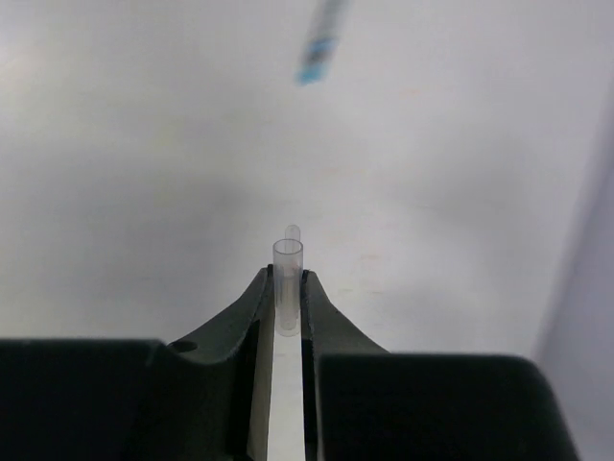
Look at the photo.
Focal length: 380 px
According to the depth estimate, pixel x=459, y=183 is 449mm from the camera.
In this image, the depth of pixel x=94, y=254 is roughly 220mm.
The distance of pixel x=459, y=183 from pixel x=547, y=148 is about 257mm.
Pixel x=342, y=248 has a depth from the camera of 347mm.
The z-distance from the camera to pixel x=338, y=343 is 79mm.
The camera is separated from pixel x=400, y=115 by 362mm.
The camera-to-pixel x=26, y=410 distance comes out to 31mm.
